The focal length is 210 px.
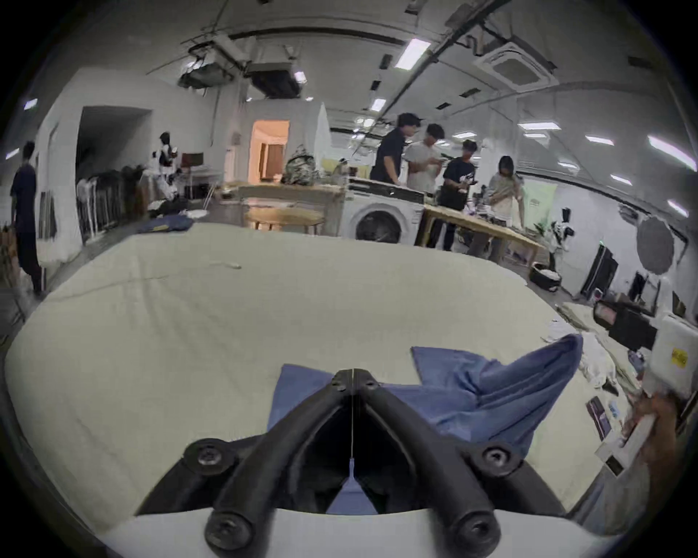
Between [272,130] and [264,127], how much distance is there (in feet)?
0.993

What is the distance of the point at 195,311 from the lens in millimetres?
352

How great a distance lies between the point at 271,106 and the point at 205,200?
11.803 ft

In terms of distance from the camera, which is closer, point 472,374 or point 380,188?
point 472,374

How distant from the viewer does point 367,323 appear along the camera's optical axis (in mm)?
440

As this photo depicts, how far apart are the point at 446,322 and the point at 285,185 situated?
1.422 meters

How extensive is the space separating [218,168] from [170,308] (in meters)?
6.017

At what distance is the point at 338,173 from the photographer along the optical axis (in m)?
5.214

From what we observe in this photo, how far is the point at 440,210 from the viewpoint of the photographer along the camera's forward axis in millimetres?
1541

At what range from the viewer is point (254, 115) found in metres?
4.433

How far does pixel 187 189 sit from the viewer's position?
145.49 inches

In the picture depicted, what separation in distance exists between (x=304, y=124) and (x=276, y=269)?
6213 mm

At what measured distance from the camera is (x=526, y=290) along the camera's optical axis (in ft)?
2.601

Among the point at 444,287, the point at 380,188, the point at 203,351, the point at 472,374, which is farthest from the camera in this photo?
the point at 380,188

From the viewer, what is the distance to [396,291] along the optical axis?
0.584m

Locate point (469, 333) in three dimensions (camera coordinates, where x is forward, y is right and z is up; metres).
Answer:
(0.455, 0.304, -0.136)

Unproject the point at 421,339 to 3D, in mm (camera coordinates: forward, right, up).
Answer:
(419, 157, -129)

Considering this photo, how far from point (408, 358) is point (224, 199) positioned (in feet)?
17.907

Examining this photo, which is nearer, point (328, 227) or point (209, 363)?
point (209, 363)

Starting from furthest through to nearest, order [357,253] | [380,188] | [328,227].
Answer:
[328,227]
[380,188]
[357,253]

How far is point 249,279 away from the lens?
49.9cm

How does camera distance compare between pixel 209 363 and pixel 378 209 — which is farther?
pixel 378 209

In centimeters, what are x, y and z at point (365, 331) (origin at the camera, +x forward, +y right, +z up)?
(41.9, 3.3, -10.7)
